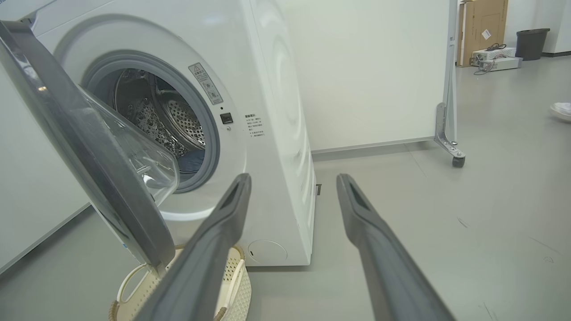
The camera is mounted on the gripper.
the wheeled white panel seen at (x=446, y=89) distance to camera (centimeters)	89.1
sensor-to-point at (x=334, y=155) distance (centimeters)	114.7
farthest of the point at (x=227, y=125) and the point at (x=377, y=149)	point at (x=377, y=149)
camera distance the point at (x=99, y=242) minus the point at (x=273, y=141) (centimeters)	55.1
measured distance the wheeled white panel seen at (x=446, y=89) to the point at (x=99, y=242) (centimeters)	164.7
